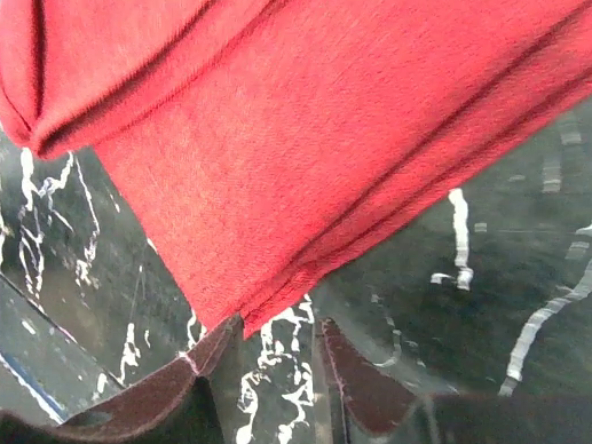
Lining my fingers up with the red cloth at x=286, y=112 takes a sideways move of 0.004m to the right.
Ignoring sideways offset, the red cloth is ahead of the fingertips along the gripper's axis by 0.061m.
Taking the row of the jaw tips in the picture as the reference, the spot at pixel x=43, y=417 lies below it.
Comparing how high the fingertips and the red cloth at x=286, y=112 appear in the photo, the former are lower.
